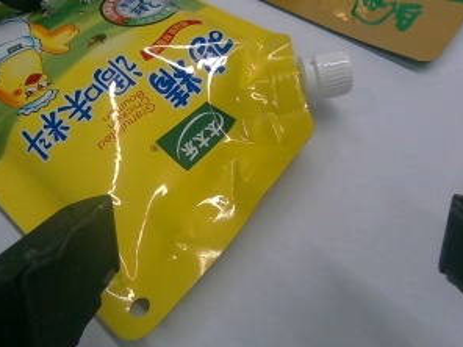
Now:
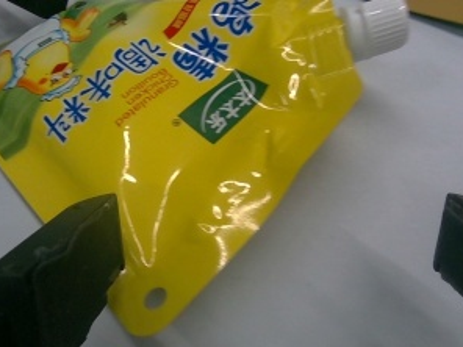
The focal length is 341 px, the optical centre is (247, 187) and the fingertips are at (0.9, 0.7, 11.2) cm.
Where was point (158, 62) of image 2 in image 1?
[136, 83]
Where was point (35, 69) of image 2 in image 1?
[7, 78]
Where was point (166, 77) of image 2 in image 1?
[144, 100]
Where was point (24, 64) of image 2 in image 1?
out of view
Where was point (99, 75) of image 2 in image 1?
[79, 95]
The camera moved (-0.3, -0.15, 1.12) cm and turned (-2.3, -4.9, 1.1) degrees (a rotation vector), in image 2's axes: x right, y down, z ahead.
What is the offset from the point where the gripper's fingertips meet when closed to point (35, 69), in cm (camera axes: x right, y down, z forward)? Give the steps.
In image 1: (7, 78)
Lens distortion: small
Without the rotation = (7, 78) rotated by (2.3, 4.9, -1.1) degrees = (43, 73)
Parallax in x = 43 - 35 = 8 px, too small to triangulate
Depth ≈ 15.4 cm
Right of the camera = (x - centre x) × depth / focal length = (35 - 247) × 15.4 / 341 = -9.6 cm
Down from the camera = (y - centre y) × depth / focal length = (69 - 187) × 15.4 / 341 = -5.3 cm
From the fingertips = (right, down, depth) - fingertips = (-9.6, -5.3, 15.4) - (0.9, 0.7, 11.2) = (-10.5, -6.0, 4.2) cm
Between the fingers? no
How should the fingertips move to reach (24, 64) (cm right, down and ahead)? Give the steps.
In image 1: out of view, so can't triangulate
Depth ≈ 15.7 cm
Right of the camera = (x - centre x) × depth / focal length = (24 - 247) × 15.7 / 341 = -10.3 cm
Down from the camera = (y - centre y) × depth / focal length = (64 - 187) × 15.7 / 341 = -5.7 cm
From the fingertips = (right, down, depth) - fingertips = (-10.3, -5.7, 15.7) - (0.9, 0.7, 11.2) = (-11.2, -6.4, 4.5) cm
Between the fingers? no
